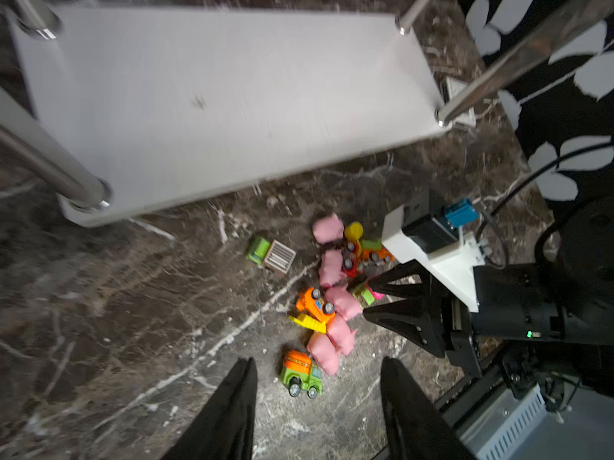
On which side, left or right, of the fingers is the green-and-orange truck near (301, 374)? left
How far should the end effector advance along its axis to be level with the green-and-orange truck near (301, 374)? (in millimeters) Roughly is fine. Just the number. 127
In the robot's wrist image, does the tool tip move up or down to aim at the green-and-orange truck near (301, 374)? down
